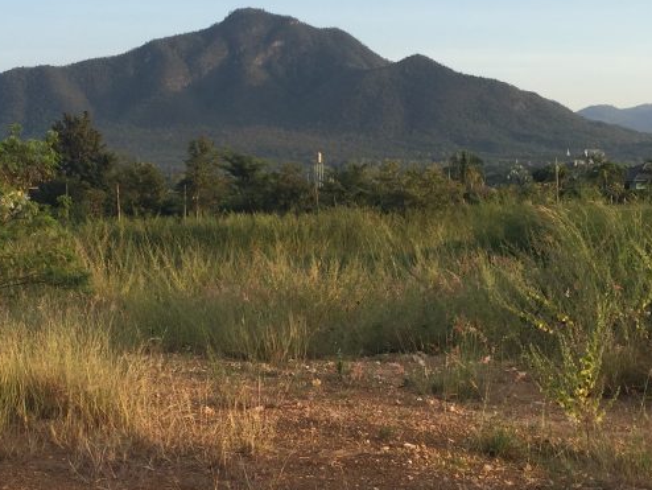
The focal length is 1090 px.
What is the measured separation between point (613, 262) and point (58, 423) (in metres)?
6.59

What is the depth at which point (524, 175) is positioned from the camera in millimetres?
29163

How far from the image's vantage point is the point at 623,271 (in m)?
9.07

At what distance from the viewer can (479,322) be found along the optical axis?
9.42m

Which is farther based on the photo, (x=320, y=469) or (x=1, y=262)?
(x=1, y=262)

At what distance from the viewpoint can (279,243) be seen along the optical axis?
15243mm

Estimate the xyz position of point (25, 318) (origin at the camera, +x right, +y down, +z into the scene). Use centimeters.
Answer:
(-235, 58, 848)

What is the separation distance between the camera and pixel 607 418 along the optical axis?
677 centimetres

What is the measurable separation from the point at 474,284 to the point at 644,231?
2.84 meters

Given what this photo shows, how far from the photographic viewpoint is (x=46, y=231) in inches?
392

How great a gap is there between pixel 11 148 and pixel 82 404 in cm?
438

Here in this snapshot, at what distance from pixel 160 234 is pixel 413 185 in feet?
16.1

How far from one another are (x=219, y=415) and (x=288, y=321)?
10.7 ft

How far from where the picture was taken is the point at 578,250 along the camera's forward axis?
33.0ft

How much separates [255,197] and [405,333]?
1042 inches

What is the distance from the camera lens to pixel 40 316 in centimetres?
860

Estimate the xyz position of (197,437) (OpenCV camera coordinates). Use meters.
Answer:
(-0.64, 0.95, 5.44)

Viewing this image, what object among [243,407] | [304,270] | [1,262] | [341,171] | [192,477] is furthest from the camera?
[341,171]

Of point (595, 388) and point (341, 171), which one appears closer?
point (595, 388)

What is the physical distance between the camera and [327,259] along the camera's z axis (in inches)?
569

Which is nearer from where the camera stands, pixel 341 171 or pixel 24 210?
pixel 24 210

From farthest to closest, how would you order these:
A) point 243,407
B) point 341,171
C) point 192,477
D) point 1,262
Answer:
1. point 341,171
2. point 1,262
3. point 243,407
4. point 192,477

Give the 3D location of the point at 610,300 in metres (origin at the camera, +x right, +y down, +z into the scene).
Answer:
(2.10, 0.40, 8.37)
